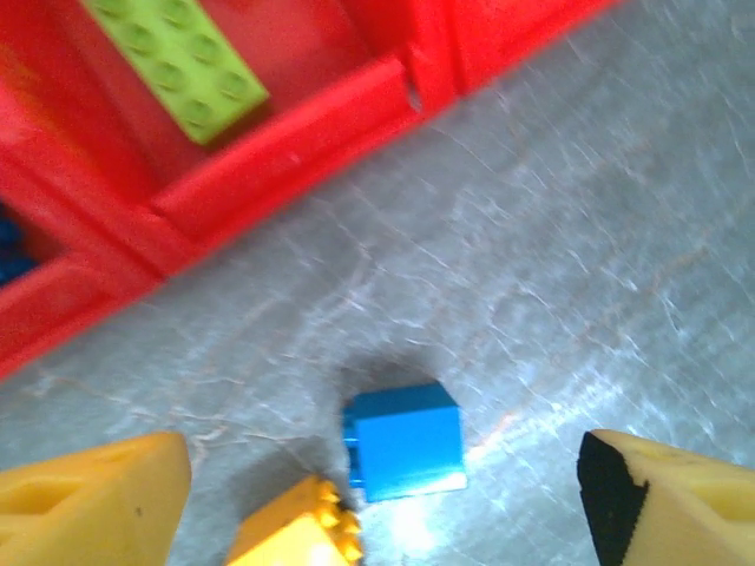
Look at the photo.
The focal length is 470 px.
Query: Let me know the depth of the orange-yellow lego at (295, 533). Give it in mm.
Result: 166
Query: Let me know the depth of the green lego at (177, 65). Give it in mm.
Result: 162
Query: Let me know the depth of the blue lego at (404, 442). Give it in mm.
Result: 167
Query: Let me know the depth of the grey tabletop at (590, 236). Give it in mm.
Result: 200
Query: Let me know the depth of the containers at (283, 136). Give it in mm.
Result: 143
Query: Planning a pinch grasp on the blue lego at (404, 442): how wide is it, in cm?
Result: 4.2
